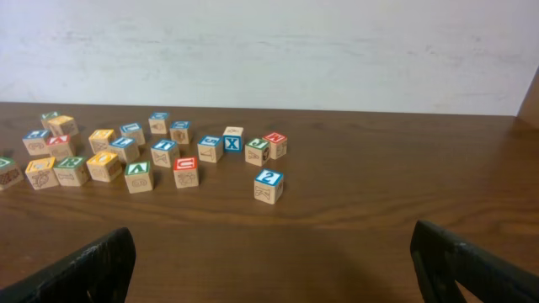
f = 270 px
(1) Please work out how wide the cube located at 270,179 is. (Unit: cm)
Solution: roughly 3.7 centimetres
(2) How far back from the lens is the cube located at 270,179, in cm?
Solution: roughly 34.6 centimetres
